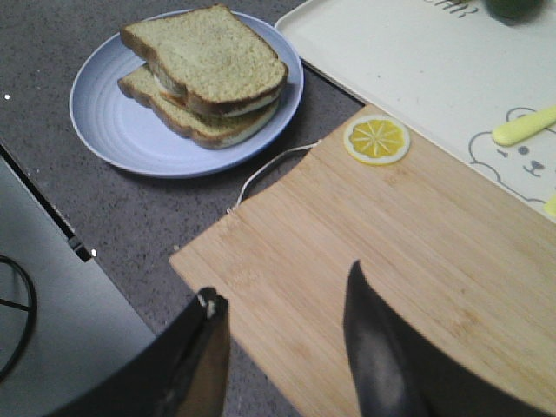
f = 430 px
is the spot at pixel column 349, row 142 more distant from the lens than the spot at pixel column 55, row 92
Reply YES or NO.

NO

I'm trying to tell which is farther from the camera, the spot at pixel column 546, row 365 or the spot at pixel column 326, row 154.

spot at pixel column 326, row 154

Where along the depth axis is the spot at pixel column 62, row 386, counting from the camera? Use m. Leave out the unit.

1.111

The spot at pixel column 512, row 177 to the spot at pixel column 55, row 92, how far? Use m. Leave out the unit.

0.458

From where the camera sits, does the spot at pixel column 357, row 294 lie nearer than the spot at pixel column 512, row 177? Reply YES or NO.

YES

